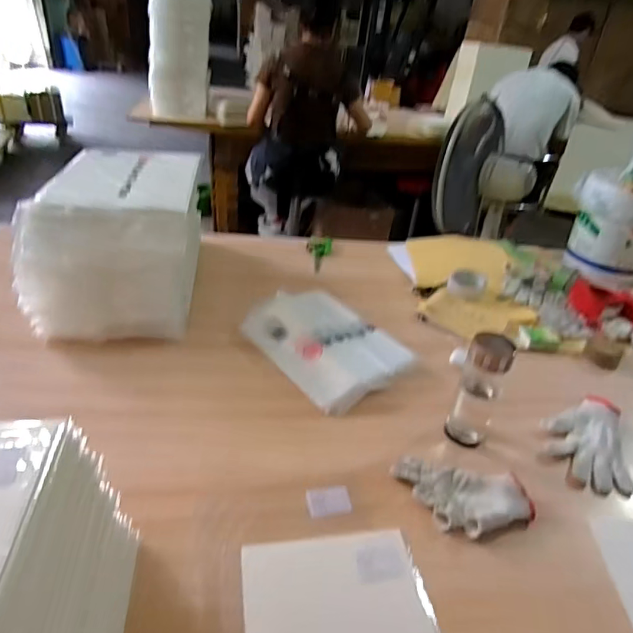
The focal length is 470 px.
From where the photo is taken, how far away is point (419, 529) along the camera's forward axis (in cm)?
62.3

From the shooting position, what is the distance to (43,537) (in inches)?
14.48

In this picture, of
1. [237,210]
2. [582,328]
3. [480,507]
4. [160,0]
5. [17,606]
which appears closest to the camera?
[17,606]

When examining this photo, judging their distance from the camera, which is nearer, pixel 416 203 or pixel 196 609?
pixel 196 609

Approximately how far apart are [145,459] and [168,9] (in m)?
2.272

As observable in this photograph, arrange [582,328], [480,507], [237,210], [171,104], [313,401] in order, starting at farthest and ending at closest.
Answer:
[237,210]
[171,104]
[582,328]
[313,401]
[480,507]

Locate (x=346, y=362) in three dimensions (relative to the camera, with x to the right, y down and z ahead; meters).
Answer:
(0.056, 0.084, 0.855)

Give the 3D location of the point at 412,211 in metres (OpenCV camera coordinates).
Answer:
(0.564, -0.616, 2.750)

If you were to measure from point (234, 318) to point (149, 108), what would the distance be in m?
1.915

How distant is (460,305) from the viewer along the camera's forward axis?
3.551ft

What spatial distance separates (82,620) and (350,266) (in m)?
0.994

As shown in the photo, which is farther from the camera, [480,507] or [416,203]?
[416,203]

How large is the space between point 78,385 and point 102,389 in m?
0.038

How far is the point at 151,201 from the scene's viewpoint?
0.913 meters

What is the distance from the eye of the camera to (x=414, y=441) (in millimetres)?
748

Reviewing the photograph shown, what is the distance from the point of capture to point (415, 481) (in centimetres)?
67.7

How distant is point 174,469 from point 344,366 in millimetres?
335

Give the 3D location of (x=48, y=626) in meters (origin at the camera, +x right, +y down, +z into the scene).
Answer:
(-0.197, 0.228, 0.343)

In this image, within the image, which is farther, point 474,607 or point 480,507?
point 480,507

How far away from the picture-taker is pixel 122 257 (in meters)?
0.820

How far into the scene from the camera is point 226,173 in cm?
267.5

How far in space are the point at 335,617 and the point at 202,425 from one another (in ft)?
1.147

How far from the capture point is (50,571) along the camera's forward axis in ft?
1.189
